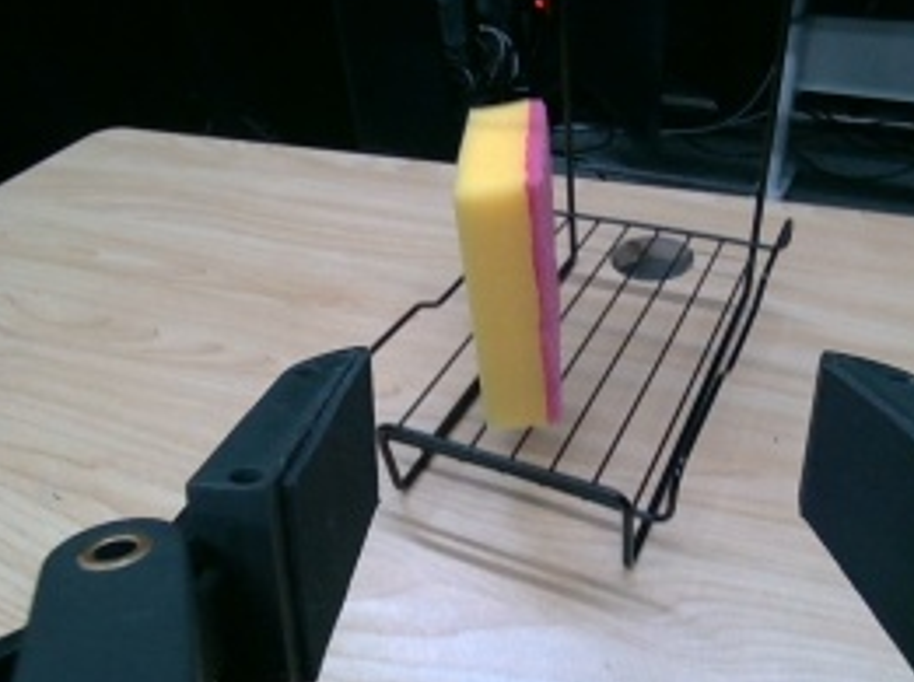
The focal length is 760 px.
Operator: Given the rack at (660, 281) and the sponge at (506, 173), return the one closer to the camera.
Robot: the sponge
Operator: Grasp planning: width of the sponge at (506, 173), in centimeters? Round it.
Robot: ~3 centimeters
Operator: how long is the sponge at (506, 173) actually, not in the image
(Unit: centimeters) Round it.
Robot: ~12 centimeters
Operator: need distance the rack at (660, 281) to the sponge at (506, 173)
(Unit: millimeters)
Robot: ~212 millimeters
